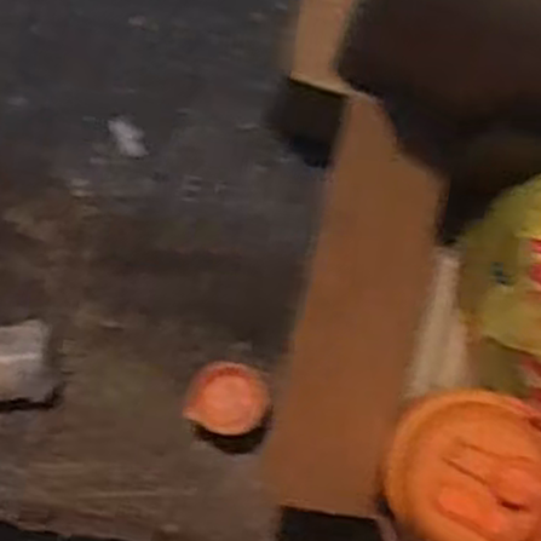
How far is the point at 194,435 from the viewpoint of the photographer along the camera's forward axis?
1.000 meters

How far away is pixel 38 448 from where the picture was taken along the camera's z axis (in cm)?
95.7

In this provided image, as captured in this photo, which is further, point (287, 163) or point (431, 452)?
point (287, 163)

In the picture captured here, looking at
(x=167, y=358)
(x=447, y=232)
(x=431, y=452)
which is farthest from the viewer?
(x=167, y=358)

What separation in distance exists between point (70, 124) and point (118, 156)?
3.00 inches

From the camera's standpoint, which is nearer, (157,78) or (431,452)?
(431,452)

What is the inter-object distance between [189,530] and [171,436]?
0.102 meters

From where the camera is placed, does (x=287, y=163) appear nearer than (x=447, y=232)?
No

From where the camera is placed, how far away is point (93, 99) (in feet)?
3.454

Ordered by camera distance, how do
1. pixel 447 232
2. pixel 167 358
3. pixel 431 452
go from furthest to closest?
pixel 167 358 > pixel 447 232 > pixel 431 452

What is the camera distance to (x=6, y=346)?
36.38 inches

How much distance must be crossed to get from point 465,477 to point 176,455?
45.5 cm

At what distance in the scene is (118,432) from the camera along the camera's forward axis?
3.249ft

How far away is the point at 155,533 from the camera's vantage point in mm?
998

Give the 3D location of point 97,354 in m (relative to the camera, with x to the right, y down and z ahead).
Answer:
(-0.178, 0.087, 0.990)

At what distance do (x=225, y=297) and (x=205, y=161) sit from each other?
0.477 ft

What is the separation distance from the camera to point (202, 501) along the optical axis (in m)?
1.010

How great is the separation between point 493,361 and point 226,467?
315mm

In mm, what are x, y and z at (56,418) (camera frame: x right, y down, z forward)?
(-216, 149, 965)

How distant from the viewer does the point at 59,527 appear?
0.964m

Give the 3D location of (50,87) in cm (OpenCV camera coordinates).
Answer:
(-23.5, -19.4, 104.2)

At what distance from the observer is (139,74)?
1067mm

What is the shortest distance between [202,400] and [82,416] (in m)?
0.135
